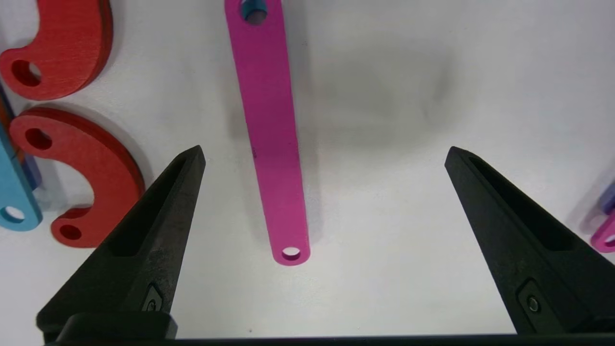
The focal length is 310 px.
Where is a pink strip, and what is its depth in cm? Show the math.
Position in the image: (269, 134)
Endpoints: (248, 134), (295, 126)
Apparent size = √((295 − 248)² + (134 − 126)²) = 48 px
Actual size ≈ 2.0 cm
Distance = focal length × actual size ÷ apparent size = 310 × 2.0 ÷ 48 = 12.9 cm
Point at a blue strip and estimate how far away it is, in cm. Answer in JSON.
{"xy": [14, 192], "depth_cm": 13.5}
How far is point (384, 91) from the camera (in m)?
0.131
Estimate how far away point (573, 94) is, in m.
0.135
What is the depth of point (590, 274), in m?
0.067
